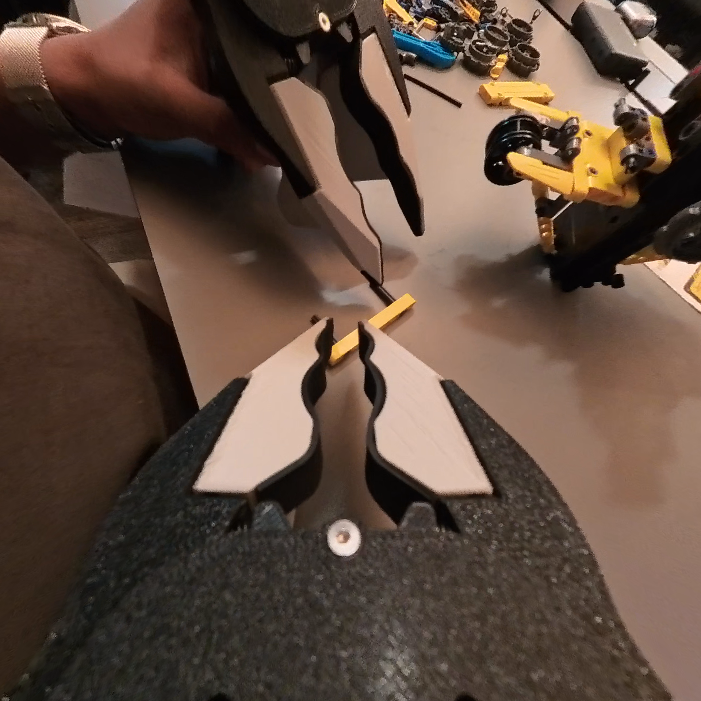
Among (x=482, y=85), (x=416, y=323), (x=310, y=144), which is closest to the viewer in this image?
(x=310, y=144)

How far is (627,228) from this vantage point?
0.177 metres

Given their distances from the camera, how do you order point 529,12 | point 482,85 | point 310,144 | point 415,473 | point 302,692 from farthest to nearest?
point 529,12 > point 482,85 > point 310,144 > point 415,473 > point 302,692

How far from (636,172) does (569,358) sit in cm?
11.2

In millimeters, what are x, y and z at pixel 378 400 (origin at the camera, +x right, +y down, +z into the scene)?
(9, 16, 96)

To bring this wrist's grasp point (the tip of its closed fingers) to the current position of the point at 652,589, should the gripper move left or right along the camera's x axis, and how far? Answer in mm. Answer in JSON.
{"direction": "right", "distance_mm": 162}

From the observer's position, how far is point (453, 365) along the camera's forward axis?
186 millimetres

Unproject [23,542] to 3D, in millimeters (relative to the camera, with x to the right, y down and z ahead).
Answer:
(-95, 56, 85)

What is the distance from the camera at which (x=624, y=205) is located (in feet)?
0.546

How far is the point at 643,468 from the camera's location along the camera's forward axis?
18.4 cm

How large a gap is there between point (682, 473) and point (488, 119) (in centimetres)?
33.7

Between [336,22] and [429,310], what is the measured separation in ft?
0.486

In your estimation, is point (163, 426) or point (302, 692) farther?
point (163, 426)

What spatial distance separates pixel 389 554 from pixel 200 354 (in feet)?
0.472

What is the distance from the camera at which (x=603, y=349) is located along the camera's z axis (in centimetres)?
21.3

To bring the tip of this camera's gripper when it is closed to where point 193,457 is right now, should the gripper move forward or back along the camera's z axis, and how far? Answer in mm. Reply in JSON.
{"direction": "back", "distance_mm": 83}

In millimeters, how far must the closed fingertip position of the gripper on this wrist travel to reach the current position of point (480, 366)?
95

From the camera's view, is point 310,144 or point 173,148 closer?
point 310,144

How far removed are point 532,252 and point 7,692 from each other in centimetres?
33.3

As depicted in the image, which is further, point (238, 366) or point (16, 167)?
point (16, 167)

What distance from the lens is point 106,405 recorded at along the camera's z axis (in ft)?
0.394

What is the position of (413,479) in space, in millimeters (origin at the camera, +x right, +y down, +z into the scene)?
(14, 29, 66)

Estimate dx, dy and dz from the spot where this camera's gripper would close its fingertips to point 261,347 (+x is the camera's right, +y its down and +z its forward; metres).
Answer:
(-0.050, 0.013, 0.014)

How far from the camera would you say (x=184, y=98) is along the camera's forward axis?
0.491 feet

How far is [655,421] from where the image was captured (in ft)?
0.650

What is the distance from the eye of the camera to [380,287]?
192 mm

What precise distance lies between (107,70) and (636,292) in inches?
15.04
